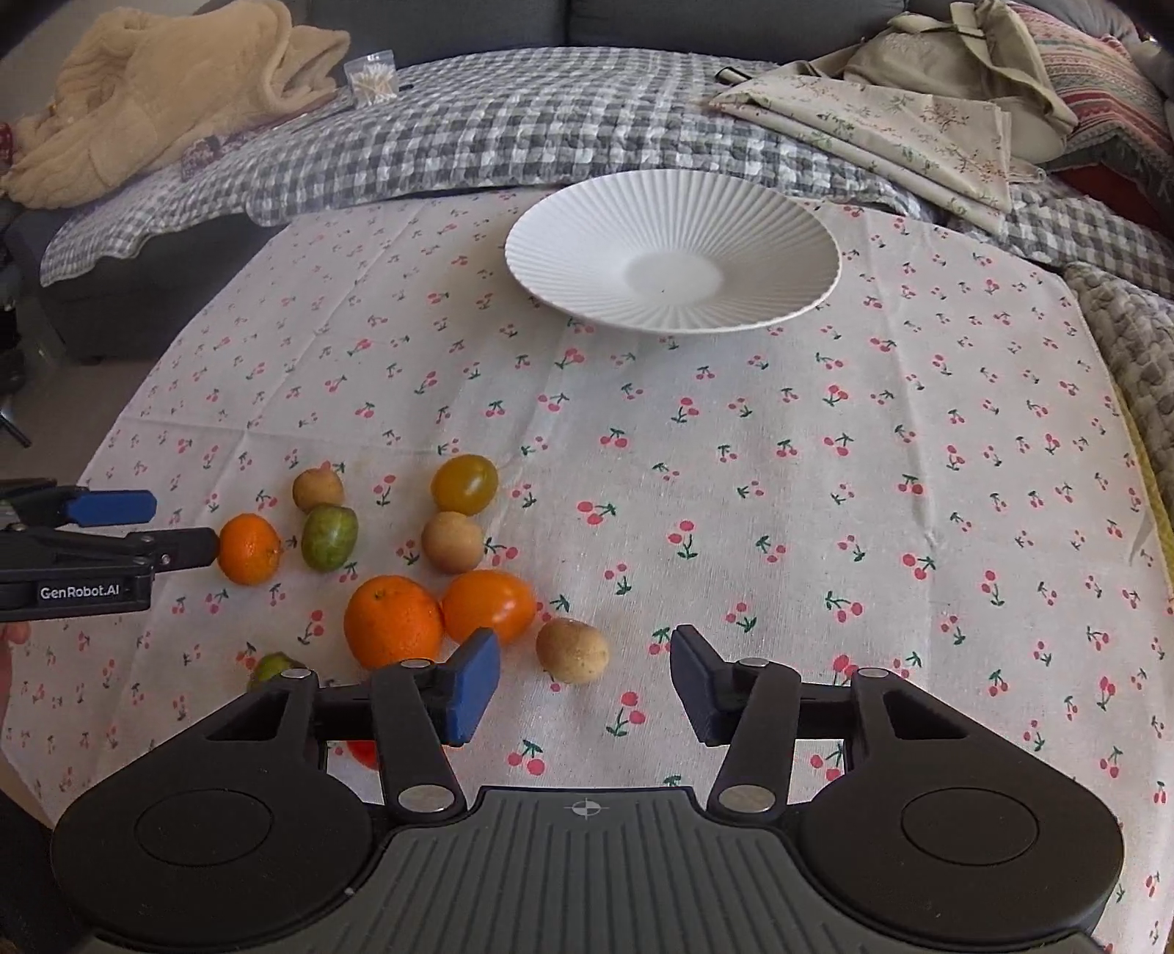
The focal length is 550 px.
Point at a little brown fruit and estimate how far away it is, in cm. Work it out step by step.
Pixel: (571, 651)
Edge pixels: (535, 640), (607, 664)
Size in pixels = √((607 − 535)² + (664 − 640)²) = 76 px
Actual size ≈ 2.9 cm
Depth = focal length × actual size ÷ size in pixels = 550 × 2.9 ÷ 76 = 21.0 cm
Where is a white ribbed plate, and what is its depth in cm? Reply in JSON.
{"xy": [671, 252], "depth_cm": 35.9}
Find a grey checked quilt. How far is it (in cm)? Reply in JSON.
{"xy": [513, 125], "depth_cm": 43.9}
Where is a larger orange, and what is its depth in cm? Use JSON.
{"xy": [394, 620], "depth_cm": 19.7}
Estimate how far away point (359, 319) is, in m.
0.363
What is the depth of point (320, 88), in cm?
75.0
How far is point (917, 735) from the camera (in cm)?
7.0
